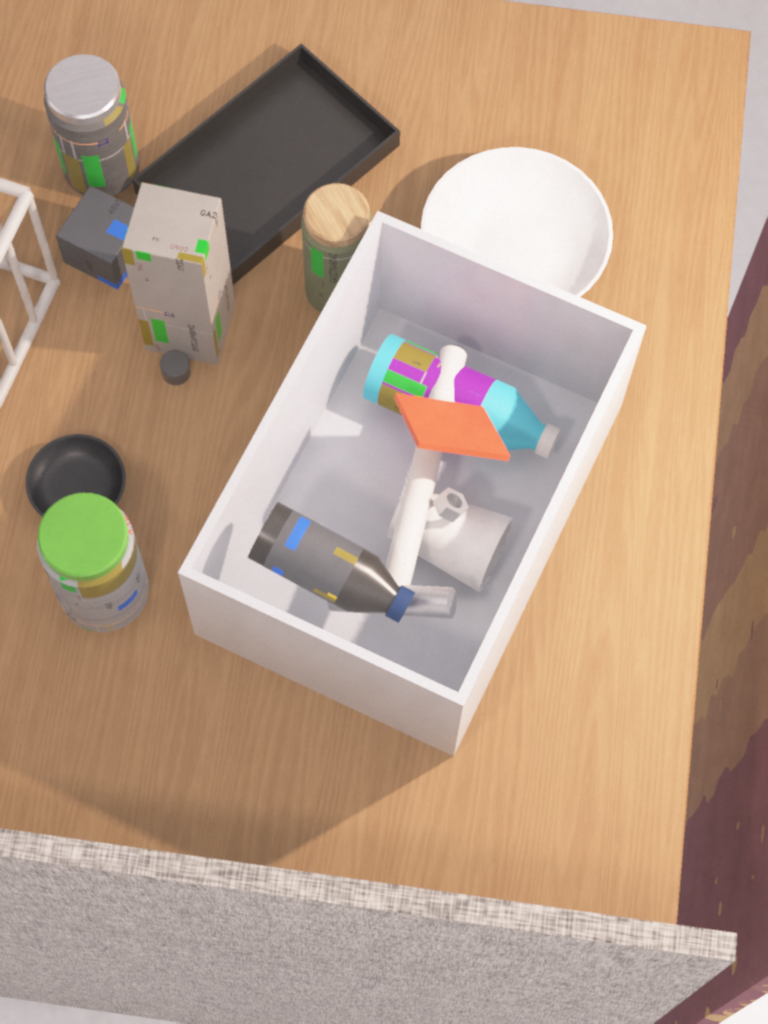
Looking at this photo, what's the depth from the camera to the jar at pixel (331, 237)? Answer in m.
1.71
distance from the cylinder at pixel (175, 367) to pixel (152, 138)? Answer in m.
0.27
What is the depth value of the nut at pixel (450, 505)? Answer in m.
1.68
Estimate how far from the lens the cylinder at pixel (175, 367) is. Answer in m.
1.80
